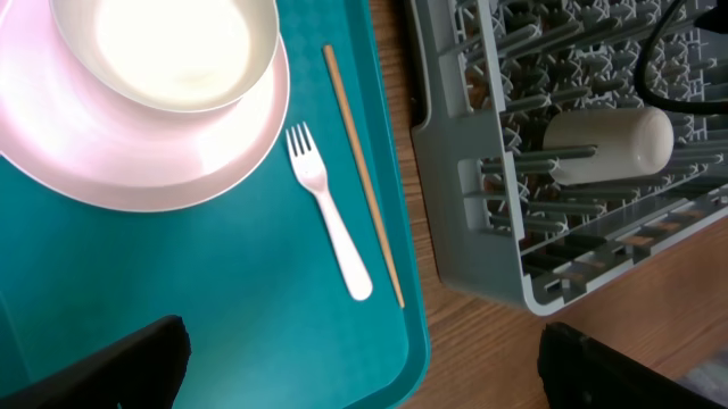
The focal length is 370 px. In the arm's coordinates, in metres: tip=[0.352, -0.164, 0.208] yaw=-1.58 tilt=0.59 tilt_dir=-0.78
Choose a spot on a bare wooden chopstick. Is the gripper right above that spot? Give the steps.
Bare wooden chopstick: at (332, 63)
Where the gripper would land: (247, 237)
Gap right in the picture ≈ 0.067 m
Gap up in the picture ≈ 0.142 m
Picture right, in the arm's axes = (cos(yaw), sin(yaw)) = (cos(-1.58), sin(-1.58)) = (-0.009, -1.000)
Picture up, in the arm's axes = (-sin(yaw), cos(yaw)) = (1.000, -0.009)
Move = gap right × picture right + gap up × picture up = 0.067 × (-0.009, -1.000) + 0.142 × (1.000, -0.009) = (0.141, -0.068) m
Goal = tip + move = (0.352, -0.164) + (0.141, -0.068) = (0.493, -0.232) m
Length of the move = √(0.141² + (-0.068)²) = 0.157 m
Lined up (within 0.02 m)? 0.157 ≥ 0.02, so no
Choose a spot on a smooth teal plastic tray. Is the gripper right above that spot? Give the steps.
Smooth teal plastic tray: at (223, 263)
Where the gripper would land: (247, 237)
Gap right in the picture ≈ -0.017 m
Gap up in the picture ≈ -0.018 m
Picture right, in the arm's axes = (cos(yaw), sin(yaw)) = (cos(-1.58), sin(-1.58)) = (-0.009, -1.000)
Picture up, in the arm's axes = (-sin(yaw), cos(yaw)) = (1.000, -0.009)
Move = gap right × picture right + gap up × picture up = -0.017 × (-0.009, -1.000) + (-0.018) × (1.000, -0.009) = (-0.018, 0.017) m
Goal = tip + move = (0.352, -0.164) + (-0.018, 0.017) = (0.334, -0.147) m
Length of the move = √((-0.018)² + 0.017²) = 0.025 m
Lined up (within 0.02 m)? 0.025 ≥ 0.02, so no
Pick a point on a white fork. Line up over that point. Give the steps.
White fork: at (309, 169)
Where the gripper would land: (247, 237)
Gap right in the picture ≈ 0.049 m
Gap up in the picture ≈ 0.053 m
Picture right, in the arm's axes = (cos(yaw), sin(yaw)) = (cos(-1.58), sin(-1.58)) = (-0.009, -1.000)
Picture up, in the arm's axes = (-sin(yaw), cos(yaw)) = (1.000, -0.009)
Move = gap right × picture right + gap up × picture up = 0.049 × (-0.009, -1.000) + 0.053 × (1.000, -0.009) = (0.053, -0.049) m
Goal = tip + move = (0.352, -0.164) + (0.053, -0.049) = (0.405, -0.213) m
Length of the move = √(0.053² + (-0.049)²) = 0.072 m
Lined up to begin with (within 0.02 m)? 0.072 ≥ 0.02, so no
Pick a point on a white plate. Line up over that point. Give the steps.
White plate: at (132, 158)
Where the gripper would land: (247, 237)
Gap right in the picture ≈ -0.076 m
Gap up in the picture ≈ 0.058 m
Picture right, in the arm's axes = (cos(yaw), sin(yaw)) = (cos(-1.58), sin(-1.58)) = (-0.009, -1.000)
Picture up, in the arm's axes = (-sin(yaw), cos(yaw)) = (1.000, -0.009)
Move = gap right × picture right + gap up × picture up = -0.076 × (-0.009, -1.000) + 0.058 × (1.000, -0.009) = (0.059, 0.075) m
Goal = tip + move = (0.352, -0.164) + (0.059, 0.075) = (0.411, -0.089) m
Length of the move = √(0.059² + 0.075²) = 0.095 m
Lined up to begin with (within 0.02 m)? 0.095 ≥ 0.02, so no
